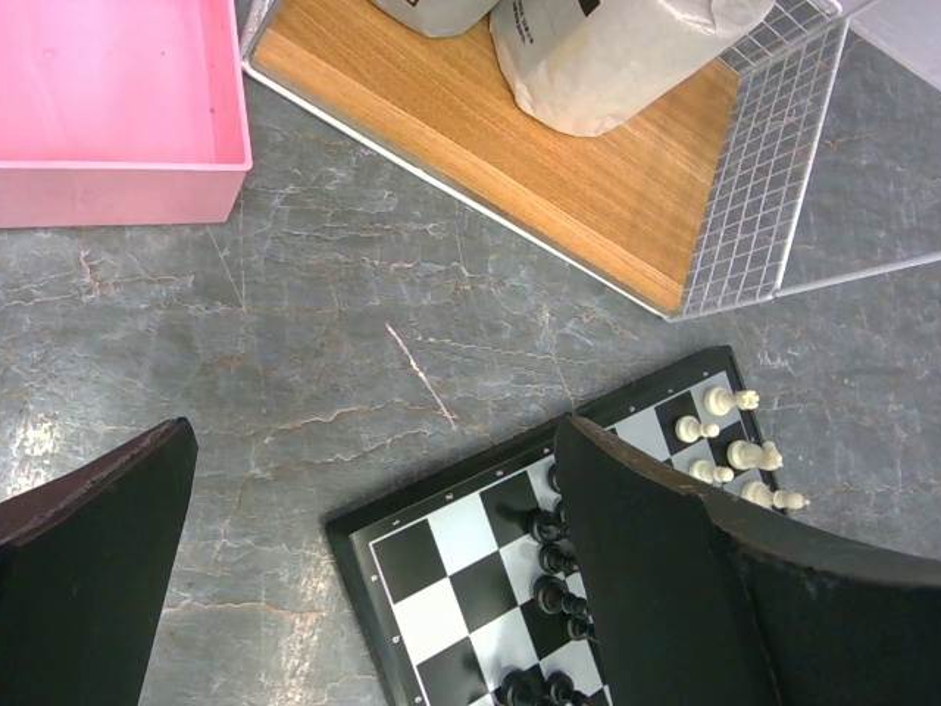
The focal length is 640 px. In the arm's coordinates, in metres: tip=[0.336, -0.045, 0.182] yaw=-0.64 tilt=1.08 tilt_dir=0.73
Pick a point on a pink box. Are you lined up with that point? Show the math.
Pink box: at (13, 103)
Spot straight below the gripper: (252, 447)
Gap right in the picture ≈ -0.114 m
Gap up in the picture ≈ 0.153 m
Picture right, in the arm's axes = (cos(yaw), sin(yaw)) = (cos(-0.64), sin(-0.64)) = (0.802, -0.597)
Picture up, in the arm's axes = (-sin(yaw), cos(yaw)) = (0.597, 0.802)
Move = gap right * picture right + gap up * picture up = -0.114 * (0.802, -0.597) + 0.153 * (0.597, 0.802) = (0.000, 0.191) m
Goal = tip + move = (0.336, -0.045) + (0.000, 0.191) = (0.336, 0.146) m
Distance to move = sqrt(0.000^2 + 0.191^2) = 0.191 m
Lined up (within 0.02 m)? 0.191 >= 0.02, so no
